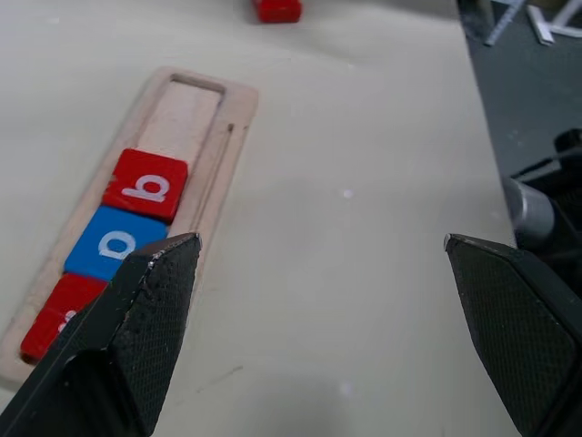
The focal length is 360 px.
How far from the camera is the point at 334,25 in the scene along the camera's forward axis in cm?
24.6

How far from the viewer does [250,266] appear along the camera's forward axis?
0.504 ft

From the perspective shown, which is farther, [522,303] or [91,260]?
[91,260]

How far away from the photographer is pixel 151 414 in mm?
68

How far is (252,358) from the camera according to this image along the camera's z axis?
136 millimetres

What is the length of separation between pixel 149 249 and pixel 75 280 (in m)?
0.077

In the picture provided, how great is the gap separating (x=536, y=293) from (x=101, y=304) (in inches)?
3.10

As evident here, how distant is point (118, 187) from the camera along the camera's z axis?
153 millimetres

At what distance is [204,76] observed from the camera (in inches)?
7.65

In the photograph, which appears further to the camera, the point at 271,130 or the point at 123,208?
the point at 271,130

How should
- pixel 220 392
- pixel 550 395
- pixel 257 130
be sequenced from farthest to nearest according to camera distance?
pixel 257 130 > pixel 220 392 > pixel 550 395

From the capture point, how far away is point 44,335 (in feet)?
0.405

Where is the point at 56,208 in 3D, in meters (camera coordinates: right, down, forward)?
(-0.102, -0.005, 0.155)

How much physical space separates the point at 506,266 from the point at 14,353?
151 mm

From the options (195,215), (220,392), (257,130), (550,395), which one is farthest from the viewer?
(257,130)

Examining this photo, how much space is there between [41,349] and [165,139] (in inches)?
4.05

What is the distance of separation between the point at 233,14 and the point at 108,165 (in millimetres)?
137

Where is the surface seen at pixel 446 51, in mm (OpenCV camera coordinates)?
(113, -123, 260)

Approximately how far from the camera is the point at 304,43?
231 mm

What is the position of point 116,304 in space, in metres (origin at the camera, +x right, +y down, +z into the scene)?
(-0.031, 0.015, 0.063)

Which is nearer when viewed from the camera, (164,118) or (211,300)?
(211,300)

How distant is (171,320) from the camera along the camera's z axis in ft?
0.255

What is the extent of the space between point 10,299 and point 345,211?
14.3 centimetres
